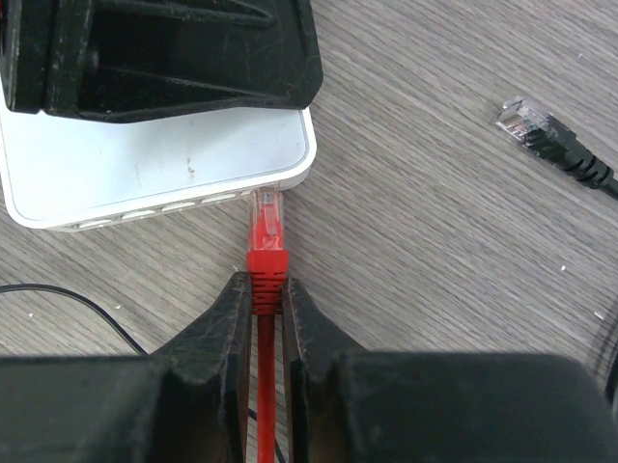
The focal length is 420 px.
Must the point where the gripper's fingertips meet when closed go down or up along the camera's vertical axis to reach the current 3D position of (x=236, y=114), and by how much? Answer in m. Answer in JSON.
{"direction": "up", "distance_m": 0.058}

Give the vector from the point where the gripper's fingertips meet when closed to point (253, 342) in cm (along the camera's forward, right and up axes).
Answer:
(-0.7, -0.4, -1.8)

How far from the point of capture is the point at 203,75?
10.2 centimetres

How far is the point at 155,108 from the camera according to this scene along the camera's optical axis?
0.092 meters

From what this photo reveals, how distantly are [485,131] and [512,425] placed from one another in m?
0.151

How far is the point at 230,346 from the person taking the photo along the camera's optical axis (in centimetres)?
8.4

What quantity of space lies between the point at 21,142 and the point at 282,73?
0.286ft

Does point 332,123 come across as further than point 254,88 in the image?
Yes

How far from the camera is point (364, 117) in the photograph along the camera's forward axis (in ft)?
0.529

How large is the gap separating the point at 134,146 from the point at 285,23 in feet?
0.202

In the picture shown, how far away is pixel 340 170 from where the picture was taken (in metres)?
0.159

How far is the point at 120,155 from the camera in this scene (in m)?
0.131

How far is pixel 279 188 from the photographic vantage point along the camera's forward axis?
149 millimetres

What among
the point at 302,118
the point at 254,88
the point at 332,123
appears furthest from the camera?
the point at 332,123

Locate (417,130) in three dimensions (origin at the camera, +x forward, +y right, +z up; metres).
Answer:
(0.162, 0.041, 0.038)

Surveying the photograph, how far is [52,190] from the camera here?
12.8cm

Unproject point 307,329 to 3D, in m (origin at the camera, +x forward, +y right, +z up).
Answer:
(0.094, 0.000, -0.022)

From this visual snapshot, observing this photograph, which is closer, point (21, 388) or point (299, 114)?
point (21, 388)

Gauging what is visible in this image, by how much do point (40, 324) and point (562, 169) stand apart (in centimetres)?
20.2

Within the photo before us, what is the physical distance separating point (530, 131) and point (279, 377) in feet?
0.409

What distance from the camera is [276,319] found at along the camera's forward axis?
0.472 ft

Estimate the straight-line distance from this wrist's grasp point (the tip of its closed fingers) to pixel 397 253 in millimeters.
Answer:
50

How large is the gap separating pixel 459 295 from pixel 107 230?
0.133 metres

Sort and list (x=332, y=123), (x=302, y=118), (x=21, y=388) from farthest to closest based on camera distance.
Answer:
1. (x=332, y=123)
2. (x=302, y=118)
3. (x=21, y=388)

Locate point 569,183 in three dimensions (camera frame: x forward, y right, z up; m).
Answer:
(0.165, 0.098, 0.018)

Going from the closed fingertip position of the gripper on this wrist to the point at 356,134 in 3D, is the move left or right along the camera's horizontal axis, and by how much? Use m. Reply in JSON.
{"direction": "right", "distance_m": 0.033}
